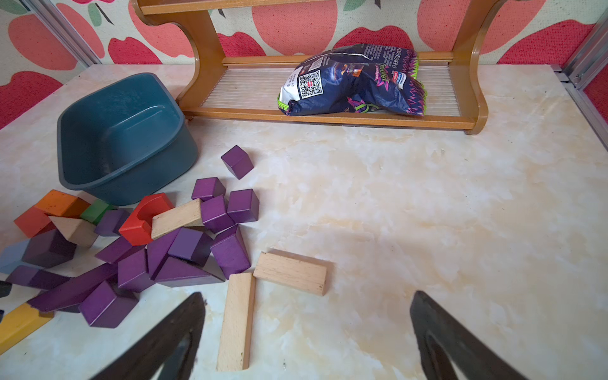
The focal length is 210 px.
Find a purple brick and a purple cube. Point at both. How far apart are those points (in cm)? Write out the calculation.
Purple brick: pixel (110, 302), depth: about 21.6 cm
Purple cube: pixel (237, 160), depth: about 30.0 cm
Difference across the image: about 17.7 cm
Depth difference = 30.0 - 21.6 = 8.4 cm
Straight-line distance = sqrt(difference across the image^2 + depth difference^2) = sqrt(17.7^2 + 8.4^2) = 19.6 cm
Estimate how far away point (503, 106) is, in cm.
33.0
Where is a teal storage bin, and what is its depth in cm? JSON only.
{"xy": [125, 141], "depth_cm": 40.2}
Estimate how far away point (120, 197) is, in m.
0.289
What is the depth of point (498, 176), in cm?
26.7
